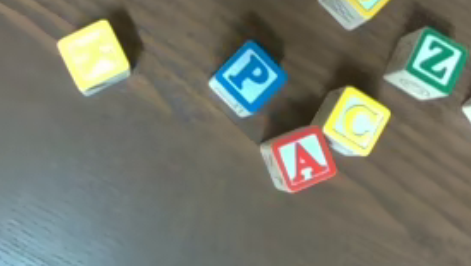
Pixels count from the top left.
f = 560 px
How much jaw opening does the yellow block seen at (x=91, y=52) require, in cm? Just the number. 3.0
